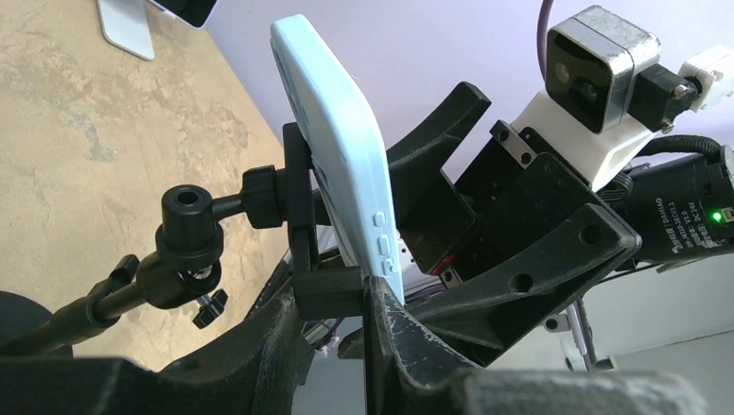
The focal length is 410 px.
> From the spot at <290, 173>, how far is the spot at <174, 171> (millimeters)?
403
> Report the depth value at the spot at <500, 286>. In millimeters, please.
168
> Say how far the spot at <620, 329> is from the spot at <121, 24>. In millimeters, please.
3410
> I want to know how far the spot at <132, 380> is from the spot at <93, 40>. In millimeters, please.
558
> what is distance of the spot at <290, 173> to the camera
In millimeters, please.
152
